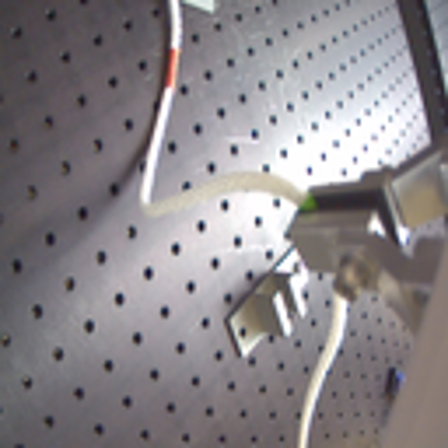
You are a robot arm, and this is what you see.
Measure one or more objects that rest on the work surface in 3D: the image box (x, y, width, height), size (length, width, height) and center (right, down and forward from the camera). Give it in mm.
1. metal bracket: [228, 248, 80, 109]; [84, 43, 28]; [46, 54, 297] mm

